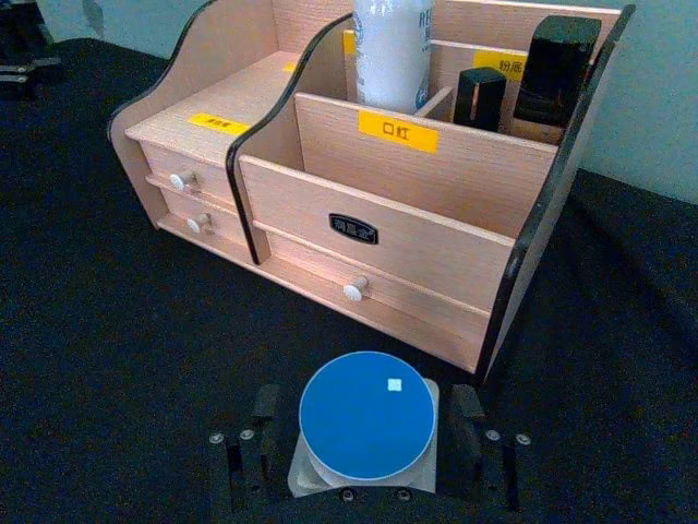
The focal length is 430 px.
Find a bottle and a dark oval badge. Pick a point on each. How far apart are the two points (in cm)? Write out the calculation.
Bottle: pixel (394, 27), depth: about 22.6 cm
Dark oval badge: pixel (347, 226), depth: about 23.1 cm
Offset across the image: about 10.8 cm
Depth offset = 23.1 - 22.6 = 0.5 cm
Distance = sqrt(offset across the image^2 + depth offset^2) = sqrt(10.8^2 + 0.5^2) = 10.8 cm
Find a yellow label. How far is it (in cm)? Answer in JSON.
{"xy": [386, 128], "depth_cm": 24.7}
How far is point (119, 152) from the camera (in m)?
0.30
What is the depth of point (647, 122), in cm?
32.6
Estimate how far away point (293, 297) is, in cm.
29.0
